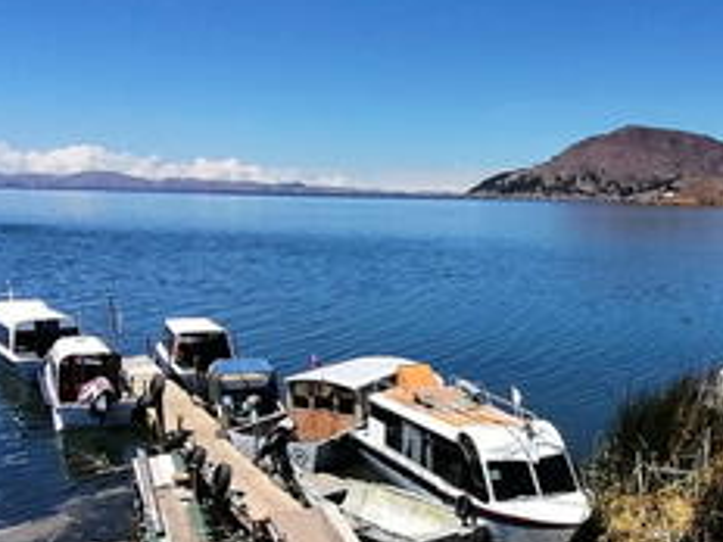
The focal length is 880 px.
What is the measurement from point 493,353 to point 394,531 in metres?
24.1

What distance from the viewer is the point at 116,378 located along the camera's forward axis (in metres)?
33.1

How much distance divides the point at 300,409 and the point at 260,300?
39770mm

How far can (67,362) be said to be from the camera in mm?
32771

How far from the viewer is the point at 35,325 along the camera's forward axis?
38.9 m

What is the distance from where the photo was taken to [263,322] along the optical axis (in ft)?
182

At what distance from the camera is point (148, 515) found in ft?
68.3

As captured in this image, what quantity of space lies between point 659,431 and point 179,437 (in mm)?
13569

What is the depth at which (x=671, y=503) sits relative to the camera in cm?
1791

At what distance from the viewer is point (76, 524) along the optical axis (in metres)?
23.3

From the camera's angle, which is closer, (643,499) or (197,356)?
(643,499)

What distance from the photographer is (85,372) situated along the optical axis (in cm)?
3314

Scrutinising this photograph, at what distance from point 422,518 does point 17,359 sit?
23116mm

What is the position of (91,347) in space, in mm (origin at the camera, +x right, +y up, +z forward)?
(-8849, -2841, 33513)

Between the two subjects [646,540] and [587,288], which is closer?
[646,540]

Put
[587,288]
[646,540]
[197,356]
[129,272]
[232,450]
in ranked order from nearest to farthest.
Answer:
[646,540]
[232,450]
[197,356]
[587,288]
[129,272]

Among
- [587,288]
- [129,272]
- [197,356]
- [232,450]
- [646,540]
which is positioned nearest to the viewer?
[646,540]

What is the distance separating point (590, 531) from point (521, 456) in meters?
2.22

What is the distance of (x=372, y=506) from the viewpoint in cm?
2086

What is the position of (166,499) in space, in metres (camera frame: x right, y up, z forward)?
(-4.25, -5.34, 21.45)

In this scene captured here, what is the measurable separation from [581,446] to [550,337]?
64.8 ft

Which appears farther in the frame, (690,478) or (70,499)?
(70,499)

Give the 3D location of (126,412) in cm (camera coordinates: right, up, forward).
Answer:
(-741, -486, 3162)
